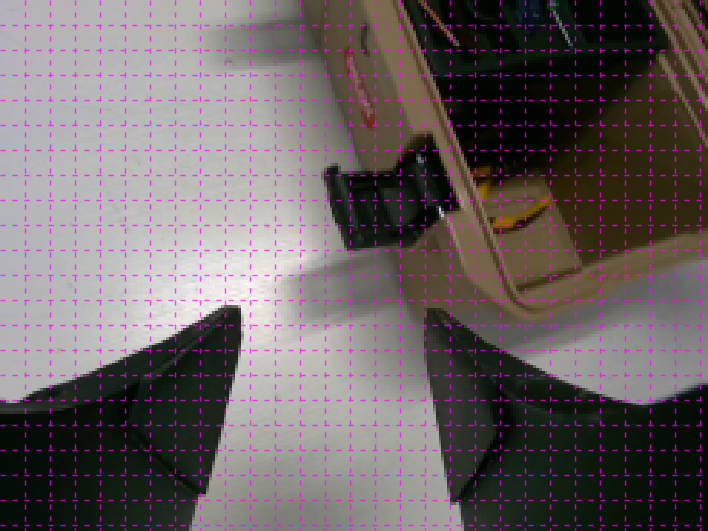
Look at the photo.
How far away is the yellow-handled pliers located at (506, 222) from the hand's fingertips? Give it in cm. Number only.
33.7
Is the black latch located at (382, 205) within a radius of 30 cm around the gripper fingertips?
Yes
